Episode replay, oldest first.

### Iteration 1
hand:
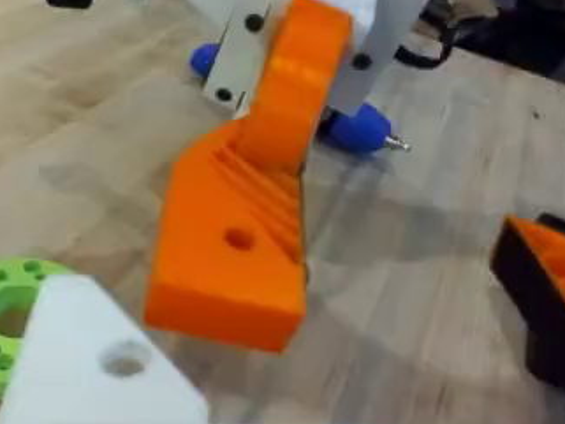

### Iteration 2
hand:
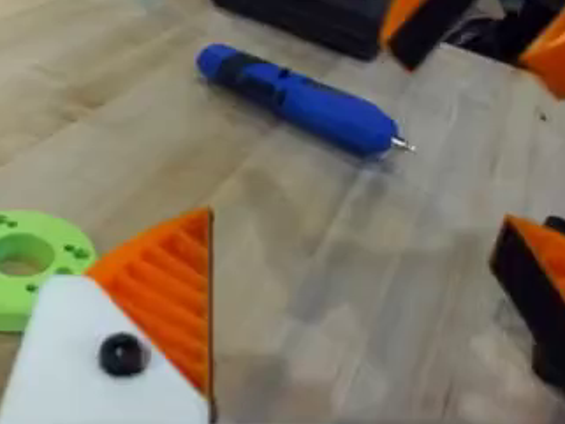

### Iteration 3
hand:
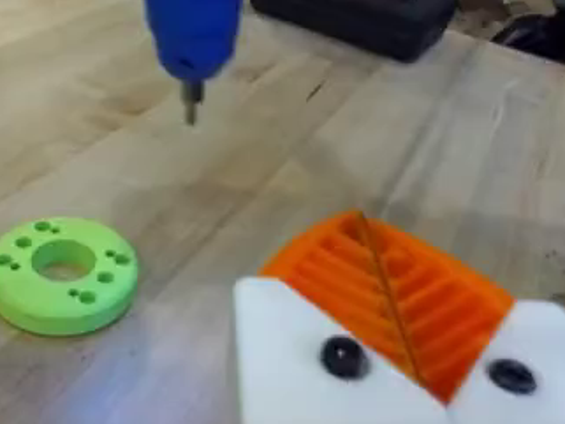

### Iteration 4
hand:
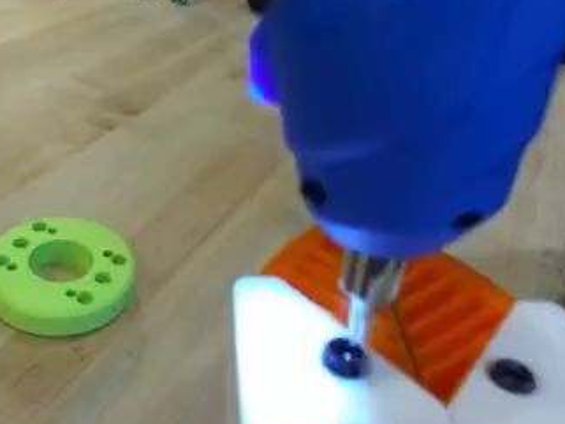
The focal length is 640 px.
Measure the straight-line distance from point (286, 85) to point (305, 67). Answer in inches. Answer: approx. 0.2 in
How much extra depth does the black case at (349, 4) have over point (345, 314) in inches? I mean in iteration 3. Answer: approx. 25.3 in
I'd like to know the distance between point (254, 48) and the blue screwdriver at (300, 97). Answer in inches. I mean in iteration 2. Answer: approx. 7.3 in
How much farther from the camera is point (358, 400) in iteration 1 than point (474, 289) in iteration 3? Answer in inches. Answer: 8.9 in
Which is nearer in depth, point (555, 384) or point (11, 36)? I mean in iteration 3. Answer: point (555, 384)
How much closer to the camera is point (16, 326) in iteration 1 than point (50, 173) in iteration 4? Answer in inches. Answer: 5.1 in
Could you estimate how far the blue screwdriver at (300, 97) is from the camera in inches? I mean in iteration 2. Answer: approx. 23.2 in
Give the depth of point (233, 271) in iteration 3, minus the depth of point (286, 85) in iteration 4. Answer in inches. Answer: 12.9 in
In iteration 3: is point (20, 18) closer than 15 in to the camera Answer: no
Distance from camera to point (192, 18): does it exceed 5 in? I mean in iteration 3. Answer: yes
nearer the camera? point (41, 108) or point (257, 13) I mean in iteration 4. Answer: point (41, 108)
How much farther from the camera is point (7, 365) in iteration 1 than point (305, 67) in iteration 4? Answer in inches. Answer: 8.1 in
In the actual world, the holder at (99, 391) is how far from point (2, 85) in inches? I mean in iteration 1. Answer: approx. 19.9 in
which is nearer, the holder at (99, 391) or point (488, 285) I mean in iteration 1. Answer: the holder at (99, 391)
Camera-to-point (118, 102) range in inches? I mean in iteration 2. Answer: approx. 22.2 in
